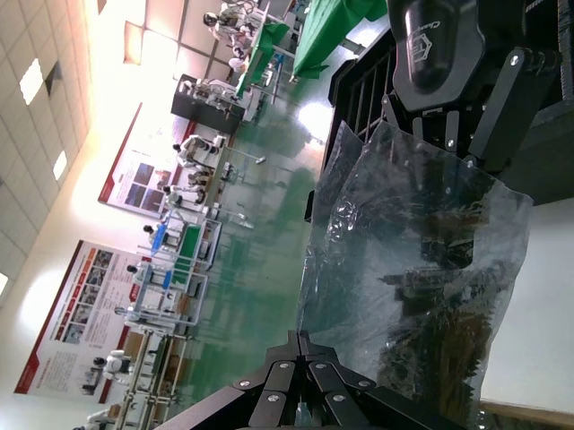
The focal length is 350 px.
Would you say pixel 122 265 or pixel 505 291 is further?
pixel 122 265

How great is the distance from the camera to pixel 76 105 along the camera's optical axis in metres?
6.29

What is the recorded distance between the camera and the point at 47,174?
19.824 ft

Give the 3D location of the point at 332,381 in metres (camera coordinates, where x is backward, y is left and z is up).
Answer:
(-0.119, -0.016, -0.057)

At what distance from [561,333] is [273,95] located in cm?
583.5

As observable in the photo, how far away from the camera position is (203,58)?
24.234 ft

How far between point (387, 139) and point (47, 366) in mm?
7444

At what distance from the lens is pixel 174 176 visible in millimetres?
7263

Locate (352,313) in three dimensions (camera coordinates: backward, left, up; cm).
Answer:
(-17.5, -3.4, -5.0)

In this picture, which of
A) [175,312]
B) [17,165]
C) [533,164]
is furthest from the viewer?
[175,312]

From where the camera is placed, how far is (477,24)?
0.623 ft

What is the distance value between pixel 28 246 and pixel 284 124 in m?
5.06

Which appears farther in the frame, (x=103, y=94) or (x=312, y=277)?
(x=103, y=94)

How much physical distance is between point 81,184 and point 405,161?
7.80 meters

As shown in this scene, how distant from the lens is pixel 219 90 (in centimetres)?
649.5

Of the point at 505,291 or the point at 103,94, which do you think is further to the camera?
the point at 103,94

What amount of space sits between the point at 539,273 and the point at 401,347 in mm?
332

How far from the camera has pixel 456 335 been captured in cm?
17.6

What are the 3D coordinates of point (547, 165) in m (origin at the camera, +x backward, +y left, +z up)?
(-0.340, -0.257, 0.047)

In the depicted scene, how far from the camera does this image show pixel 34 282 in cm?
614.6

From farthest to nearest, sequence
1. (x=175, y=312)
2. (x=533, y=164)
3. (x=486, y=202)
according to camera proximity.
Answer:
(x=175, y=312), (x=533, y=164), (x=486, y=202)

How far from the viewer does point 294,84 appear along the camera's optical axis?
16.372 feet

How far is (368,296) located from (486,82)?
5.38 inches
